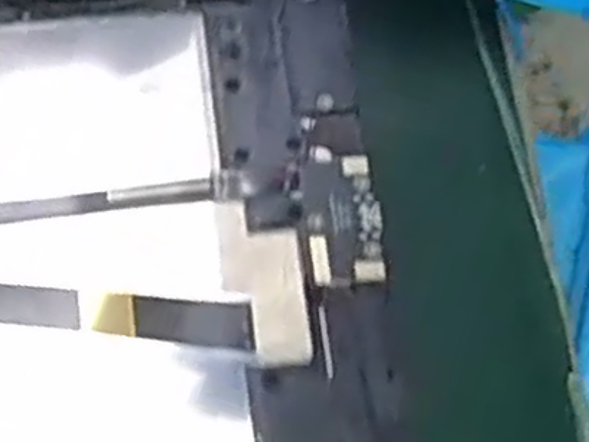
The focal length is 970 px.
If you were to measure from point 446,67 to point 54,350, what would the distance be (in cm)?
16.5

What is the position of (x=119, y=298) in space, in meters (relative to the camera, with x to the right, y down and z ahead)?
(-0.051, 0.022, 0.281)

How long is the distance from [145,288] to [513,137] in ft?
0.451

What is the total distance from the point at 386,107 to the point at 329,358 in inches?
3.81

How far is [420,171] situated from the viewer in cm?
33.9

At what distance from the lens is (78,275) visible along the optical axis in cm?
28.3

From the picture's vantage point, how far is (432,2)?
339 millimetres

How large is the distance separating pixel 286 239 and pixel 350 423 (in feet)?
0.178

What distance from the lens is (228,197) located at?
0.957ft

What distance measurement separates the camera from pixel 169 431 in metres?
0.277

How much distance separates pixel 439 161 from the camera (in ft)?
1.112

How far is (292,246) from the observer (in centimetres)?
29.2

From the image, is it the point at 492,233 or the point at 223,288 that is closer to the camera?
the point at 223,288

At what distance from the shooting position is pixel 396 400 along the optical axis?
289mm

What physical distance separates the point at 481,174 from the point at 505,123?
19 mm

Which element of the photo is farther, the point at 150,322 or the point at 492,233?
the point at 492,233

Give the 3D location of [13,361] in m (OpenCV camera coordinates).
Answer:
(-0.080, 0.040, 0.273)

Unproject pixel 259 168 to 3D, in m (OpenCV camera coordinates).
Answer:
(-0.011, -0.016, 0.293)

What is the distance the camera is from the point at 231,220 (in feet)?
0.955

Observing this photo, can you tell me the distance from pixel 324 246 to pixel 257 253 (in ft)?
0.064
